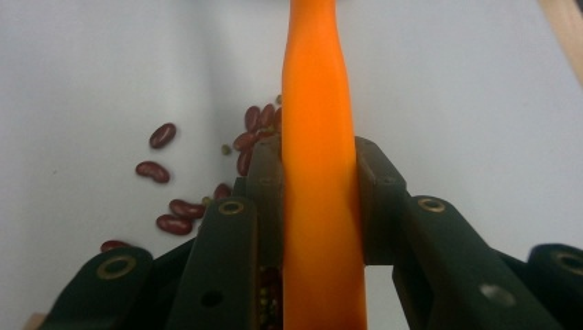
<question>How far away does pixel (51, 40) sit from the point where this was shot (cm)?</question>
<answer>Pixel (51, 40) sits about 14.5 centimeters away.</answer>
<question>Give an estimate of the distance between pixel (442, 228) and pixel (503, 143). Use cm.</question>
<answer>Estimated: 19.1 centimeters.</answer>
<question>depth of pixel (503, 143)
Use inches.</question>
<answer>Pixel (503, 143) sits about 8.3 inches away.</answer>
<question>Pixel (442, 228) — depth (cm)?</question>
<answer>Depth: 6.3 centimeters.</answer>
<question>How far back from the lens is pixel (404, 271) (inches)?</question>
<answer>It's 2.8 inches away.</answer>
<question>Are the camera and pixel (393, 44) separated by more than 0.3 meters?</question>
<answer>no</answer>
